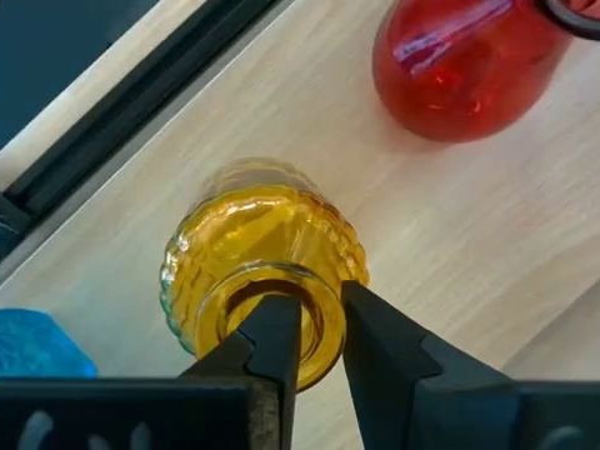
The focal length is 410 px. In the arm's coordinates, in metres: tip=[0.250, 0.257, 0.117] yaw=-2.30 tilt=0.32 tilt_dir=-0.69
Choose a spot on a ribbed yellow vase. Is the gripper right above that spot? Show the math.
Ribbed yellow vase: pixel (259, 244)
Going straight down, the gripper lands at: (324, 298)
Error right in the image ≈ -0.017 m
Error up in the image ≈ 0.014 m
Image right, in the arm's axes = (cos(yaw), sin(yaw)) = (cos(-2.30), sin(-2.30)) = (-0.666, -0.746)
Image up, in the arm's axes = (-sin(yaw), cos(yaw)) = (0.746, -0.666)
Move = error right × image right + error up × image up = -0.017 × (-0.666, -0.746) + 0.014 × (0.746, -0.666) = (0.022, 0.003) m
Goal = tip + move = (0.250, 0.257) + (0.022, 0.003) = (0.272, 0.260) m
Distance to move = √(0.022² + 0.003²) = 0.022 m
Lined up (within 0.02 m)? 0.022 ≥ 0.02, so no
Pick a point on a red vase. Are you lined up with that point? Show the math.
Red vase: pixel (466, 69)
Going straight down, the gripper lands at: (324, 298)
Error right in the image ≈ 0.049 m
Error up in the image ≈ 0.071 m
Image right, in the arm's axes = (cos(yaw), sin(yaw)) = (cos(-2.30), sin(-2.30)) = (-0.666, -0.746)
Image up, in the arm's axes = (-sin(yaw), cos(yaw)) = (0.746, -0.666)
Move = error right × image right + error up × image up = 0.049 × (-0.666, -0.746) + 0.071 × (0.746, -0.666) = (0.020, -0.084) m
Goal = tip + move = (0.250, 0.257) + (0.020, -0.084) = (0.270, 0.173) m
Distance to move = √(0.020² + (-0.084)²) = 0.086 m
Lined up (within 0.02 m)? 0.086 ≥ 0.02, so no
